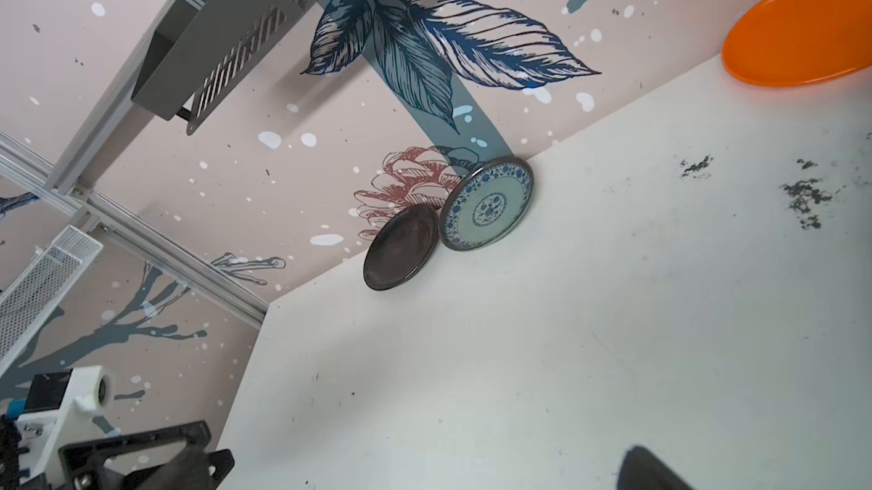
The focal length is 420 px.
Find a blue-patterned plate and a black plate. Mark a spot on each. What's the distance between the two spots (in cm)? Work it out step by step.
Blue-patterned plate: at (488, 201), depth ≈ 58.2 cm
Black plate: at (406, 240), depth ≈ 65.7 cm
Offset in the image plane ≈ 12.7 cm
Depth offset = 65.7 − 58.2 = 7.5 cm
Straight-line distance = √(offset in the image plane² + depth offset²) = √(12.7² + 7.5²) = 14.7 cm
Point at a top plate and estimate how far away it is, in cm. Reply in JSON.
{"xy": [838, 21], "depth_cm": 38.5}
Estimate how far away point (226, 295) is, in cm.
86.5
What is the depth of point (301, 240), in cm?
77.2
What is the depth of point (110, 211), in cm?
74.0
